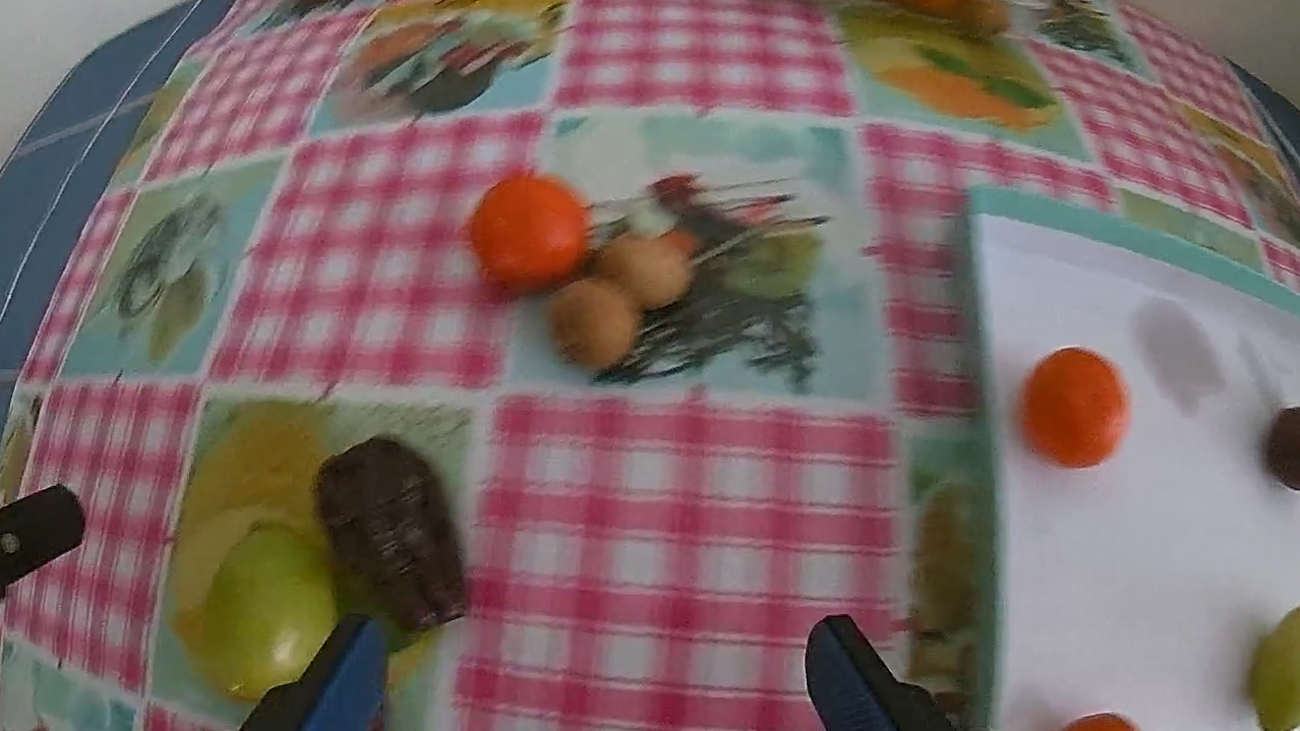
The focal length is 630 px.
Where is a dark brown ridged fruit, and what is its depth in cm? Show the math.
Pixel: (393, 532)
Endpoints: (366, 439), (416, 637)
Span in pixels = √((416 - 366)² + (637 - 439)²) = 204 px
True span ≈ 5.5 cm
Depth = focal length × true span / span in pixels = 630 × 5.5 / 204 = 17.0 cm
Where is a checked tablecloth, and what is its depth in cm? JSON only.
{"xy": [677, 532], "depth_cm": 17.1}
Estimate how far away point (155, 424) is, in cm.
20.7
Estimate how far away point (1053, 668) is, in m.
0.14
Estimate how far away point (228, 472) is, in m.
0.20
